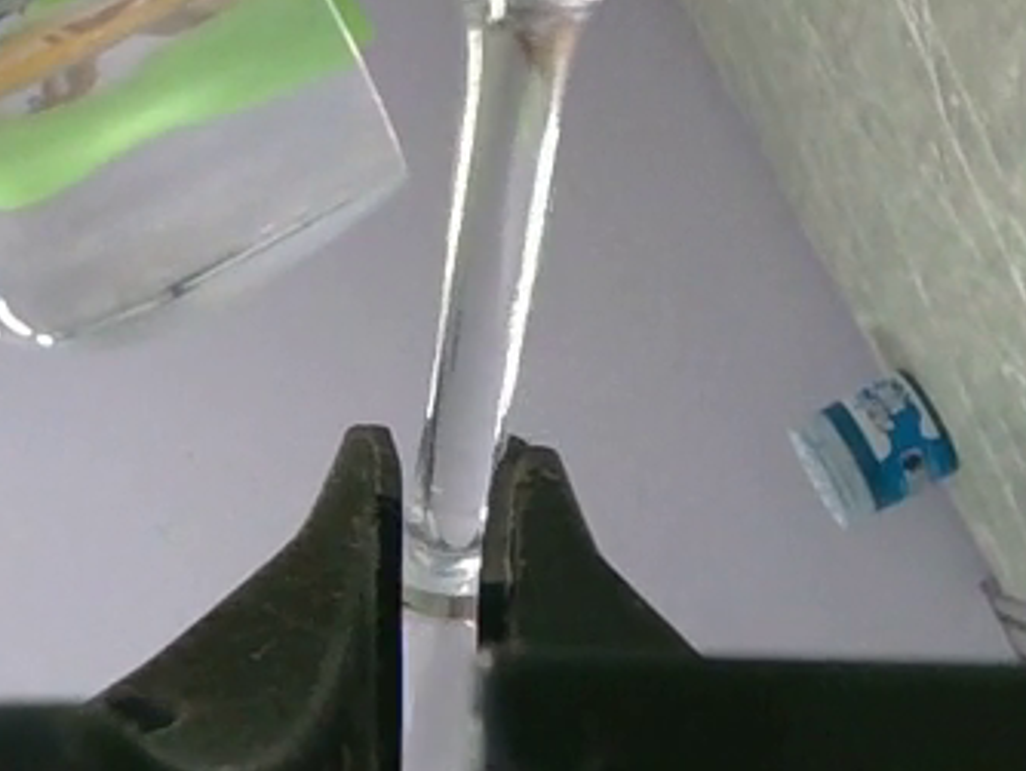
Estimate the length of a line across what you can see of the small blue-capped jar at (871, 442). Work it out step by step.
True size ≈ 6.2 cm
Edges: (848, 399), (903, 502)
Size in pixels = √((903 - 848)² + (502 - 399)²) = 117 px
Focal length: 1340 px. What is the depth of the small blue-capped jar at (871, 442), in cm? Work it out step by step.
Depth = focal length · true size / size in pixels = 1340 · 6.2 / 117 = 71.0 cm
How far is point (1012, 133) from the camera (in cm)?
42.1
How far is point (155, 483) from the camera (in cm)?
85.8
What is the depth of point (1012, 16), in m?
0.377
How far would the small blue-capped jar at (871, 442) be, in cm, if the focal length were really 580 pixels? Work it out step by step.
Depth = focal length · true size / size in pixels = 580 · 6.2 / 117 = 30.7 cm
